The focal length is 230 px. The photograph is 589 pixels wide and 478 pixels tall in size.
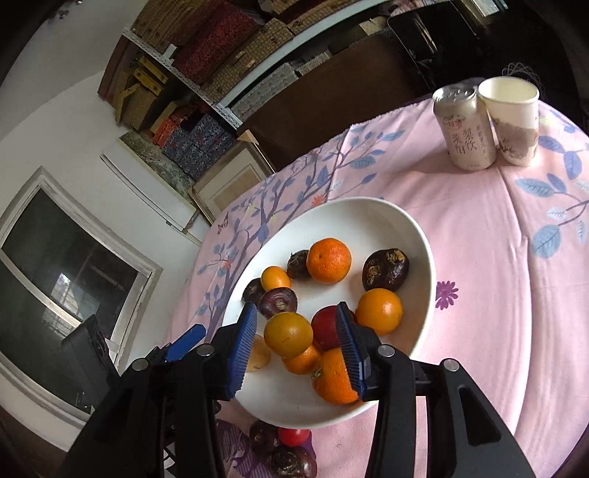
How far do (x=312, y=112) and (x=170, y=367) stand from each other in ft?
3.567

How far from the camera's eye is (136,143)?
45.44 inches

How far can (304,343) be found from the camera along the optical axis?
0.480 ft

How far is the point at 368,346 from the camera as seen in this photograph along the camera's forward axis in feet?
0.265

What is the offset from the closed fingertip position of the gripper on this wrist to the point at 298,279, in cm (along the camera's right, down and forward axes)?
(0.2, -0.3, 13.4)

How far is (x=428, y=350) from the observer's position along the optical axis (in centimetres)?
14.1

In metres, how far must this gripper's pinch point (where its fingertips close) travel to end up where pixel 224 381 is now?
0.069

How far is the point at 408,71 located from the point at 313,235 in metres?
0.900

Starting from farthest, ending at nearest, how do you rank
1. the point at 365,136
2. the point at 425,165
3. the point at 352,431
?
the point at 365,136, the point at 425,165, the point at 352,431

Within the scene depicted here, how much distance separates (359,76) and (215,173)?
947mm

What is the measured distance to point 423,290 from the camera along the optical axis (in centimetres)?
14.8

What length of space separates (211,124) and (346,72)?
823 mm

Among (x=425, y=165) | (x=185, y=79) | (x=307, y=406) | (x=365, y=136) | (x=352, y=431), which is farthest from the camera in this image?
(x=185, y=79)

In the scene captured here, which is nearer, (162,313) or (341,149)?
(341,149)

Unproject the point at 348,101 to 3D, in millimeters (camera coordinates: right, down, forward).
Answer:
(228, -657, 820)

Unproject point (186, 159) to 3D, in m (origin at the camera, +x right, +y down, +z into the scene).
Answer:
(-0.752, -0.631, 1.343)

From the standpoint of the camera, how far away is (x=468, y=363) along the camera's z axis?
11.3 cm

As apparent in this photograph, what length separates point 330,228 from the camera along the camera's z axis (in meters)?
0.284

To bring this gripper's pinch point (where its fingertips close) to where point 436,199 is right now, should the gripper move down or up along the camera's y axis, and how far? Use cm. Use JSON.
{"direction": "up", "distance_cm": 9.4}

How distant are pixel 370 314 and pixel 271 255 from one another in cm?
19.0

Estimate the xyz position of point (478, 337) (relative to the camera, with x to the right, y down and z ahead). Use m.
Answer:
(0.134, 0.064, 0.118)

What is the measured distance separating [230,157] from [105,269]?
41.85 inches

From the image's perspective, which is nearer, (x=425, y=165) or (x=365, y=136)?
(x=425, y=165)

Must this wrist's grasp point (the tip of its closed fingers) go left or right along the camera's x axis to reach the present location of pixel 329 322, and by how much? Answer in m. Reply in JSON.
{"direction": "right", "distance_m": 0.025}

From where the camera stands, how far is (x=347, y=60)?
67.5 centimetres

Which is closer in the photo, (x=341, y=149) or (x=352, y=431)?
(x=352, y=431)

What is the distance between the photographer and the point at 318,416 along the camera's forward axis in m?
0.138
